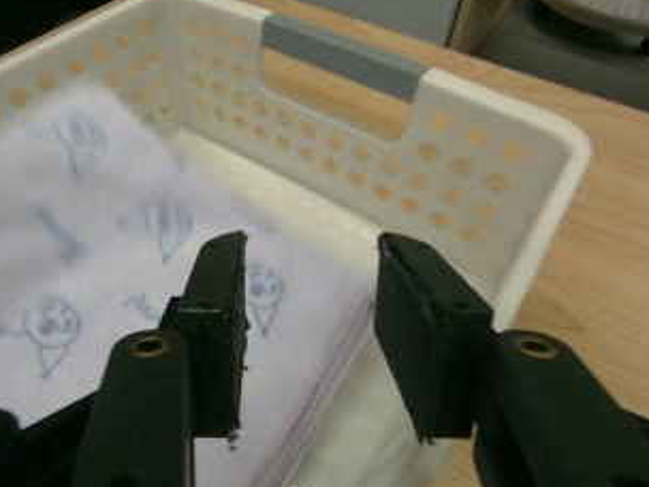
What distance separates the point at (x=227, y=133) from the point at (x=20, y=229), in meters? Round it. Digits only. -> 0.12
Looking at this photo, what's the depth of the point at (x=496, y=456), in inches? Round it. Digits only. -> 3
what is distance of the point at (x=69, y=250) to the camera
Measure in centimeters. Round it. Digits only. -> 20
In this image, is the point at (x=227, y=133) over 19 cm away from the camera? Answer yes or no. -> yes
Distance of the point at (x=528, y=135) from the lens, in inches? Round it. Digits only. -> 7
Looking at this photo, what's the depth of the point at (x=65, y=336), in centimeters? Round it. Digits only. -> 18
